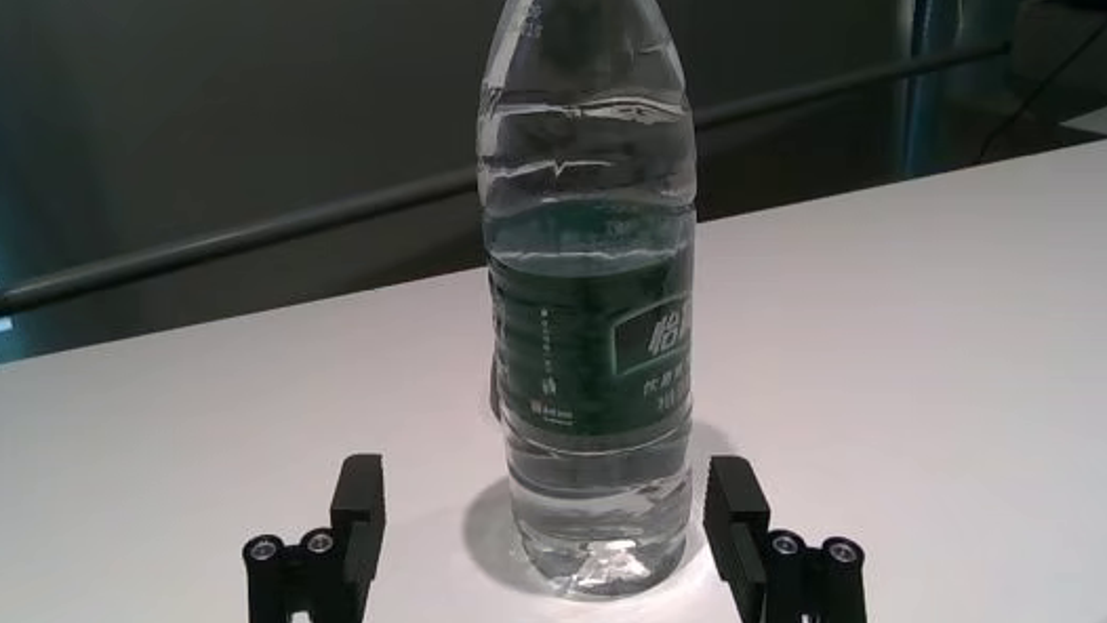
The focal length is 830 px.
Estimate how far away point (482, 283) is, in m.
0.490
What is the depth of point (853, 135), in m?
1.067
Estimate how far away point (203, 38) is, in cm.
75.3
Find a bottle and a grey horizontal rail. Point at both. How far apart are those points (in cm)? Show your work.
Bottle: pixel (586, 150), depth ≈ 21.5 cm
Grey horizontal rail: pixel (81, 278), depth ≈ 69.7 cm
Gap in the image plane ≈ 38.3 cm
Depth gap = 69.7 − 21.5 = 48.2 cm
Straight-line distance = √(gap in the image plane² + depth gap²) = √(38.3² + 48.2²) = 61.6 cm
